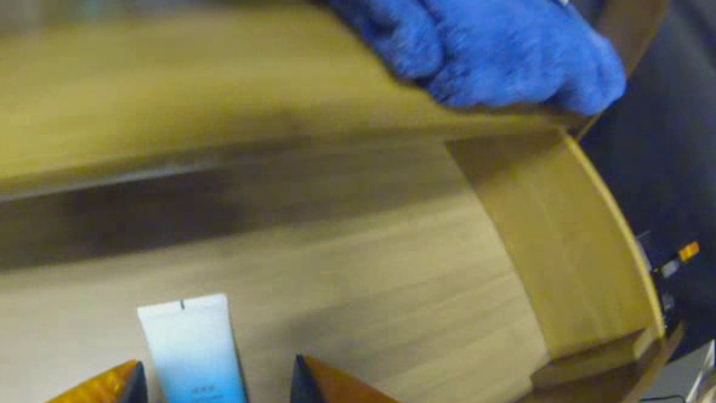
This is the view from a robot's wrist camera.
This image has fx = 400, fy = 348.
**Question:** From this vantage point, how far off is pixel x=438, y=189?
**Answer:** 30.3 centimetres.

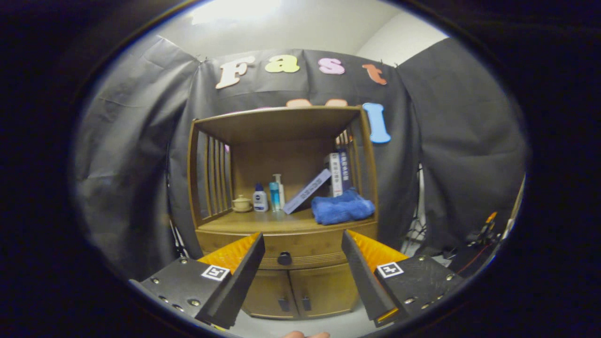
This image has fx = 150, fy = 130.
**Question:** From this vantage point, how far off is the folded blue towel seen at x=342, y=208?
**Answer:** 39.9 centimetres.

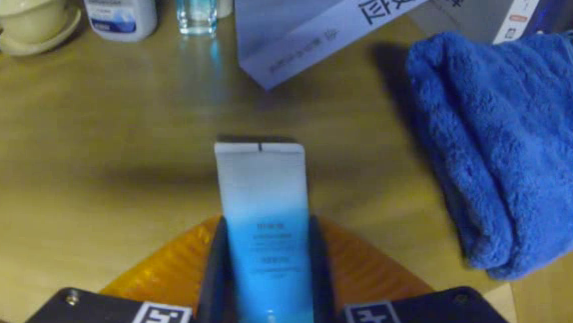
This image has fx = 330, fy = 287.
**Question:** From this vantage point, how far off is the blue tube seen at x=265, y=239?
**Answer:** 13.1 centimetres.

